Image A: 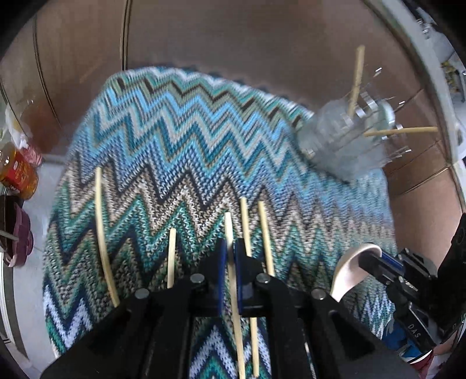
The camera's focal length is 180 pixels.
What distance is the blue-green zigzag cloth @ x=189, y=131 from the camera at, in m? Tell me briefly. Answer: 0.195 m, roughly.
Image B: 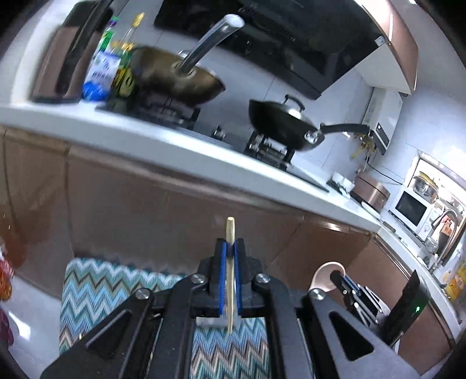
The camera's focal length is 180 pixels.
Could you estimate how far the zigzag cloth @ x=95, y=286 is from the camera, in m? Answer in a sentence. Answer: Its depth is about 0.287 m.
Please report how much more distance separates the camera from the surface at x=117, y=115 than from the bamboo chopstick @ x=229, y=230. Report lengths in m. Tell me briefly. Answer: About 0.162 m.
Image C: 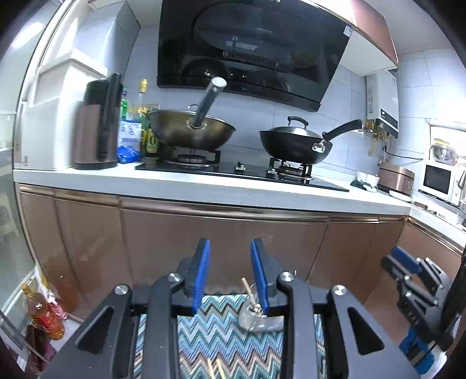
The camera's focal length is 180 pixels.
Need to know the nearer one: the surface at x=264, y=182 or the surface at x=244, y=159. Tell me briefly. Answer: Closer: the surface at x=264, y=182
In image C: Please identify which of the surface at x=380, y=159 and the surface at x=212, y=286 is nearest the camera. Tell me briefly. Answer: the surface at x=212, y=286
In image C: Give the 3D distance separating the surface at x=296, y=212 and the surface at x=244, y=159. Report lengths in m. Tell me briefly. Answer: ~0.583 m
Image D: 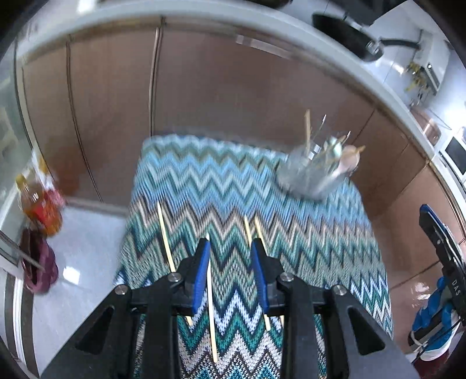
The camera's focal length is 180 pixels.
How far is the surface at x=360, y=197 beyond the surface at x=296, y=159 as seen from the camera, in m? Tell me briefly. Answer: By about 0.125 m.
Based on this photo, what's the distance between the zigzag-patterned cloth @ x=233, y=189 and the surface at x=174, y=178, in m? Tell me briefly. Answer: 0.117 m or so.
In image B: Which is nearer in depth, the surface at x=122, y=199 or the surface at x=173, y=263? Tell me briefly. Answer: The surface at x=122, y=199, I think.
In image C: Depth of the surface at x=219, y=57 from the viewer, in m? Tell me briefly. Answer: 0.641 m.
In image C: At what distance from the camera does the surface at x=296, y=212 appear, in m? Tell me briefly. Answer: Looks like 0.438 m.
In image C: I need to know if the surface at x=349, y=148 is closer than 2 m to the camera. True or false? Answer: True
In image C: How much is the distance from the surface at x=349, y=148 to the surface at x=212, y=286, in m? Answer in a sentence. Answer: It comes to 1.210 m.
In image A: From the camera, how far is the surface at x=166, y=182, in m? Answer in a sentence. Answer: I'd say 0.163 m.
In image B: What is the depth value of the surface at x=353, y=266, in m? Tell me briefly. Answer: Maybe 0.750 m.
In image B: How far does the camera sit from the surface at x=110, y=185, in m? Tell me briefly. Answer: Estimated at 0.275 m.
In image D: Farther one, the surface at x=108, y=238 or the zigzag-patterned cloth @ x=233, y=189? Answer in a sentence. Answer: The surface at x=108, y=238 is the more distant one.
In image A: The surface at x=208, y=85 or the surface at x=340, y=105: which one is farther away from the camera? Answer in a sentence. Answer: The surface at x=208, y=85 is more distant.
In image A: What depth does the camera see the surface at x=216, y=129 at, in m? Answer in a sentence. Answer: Its depth is about 0.208 m.
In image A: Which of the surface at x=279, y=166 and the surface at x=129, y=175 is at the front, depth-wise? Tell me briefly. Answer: The surface at x=129, y=175, by the look of it.
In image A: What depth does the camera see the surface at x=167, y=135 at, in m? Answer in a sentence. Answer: The depth is 0.183 m.
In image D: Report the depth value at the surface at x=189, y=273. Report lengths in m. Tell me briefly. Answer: Maybe 0.084 m.
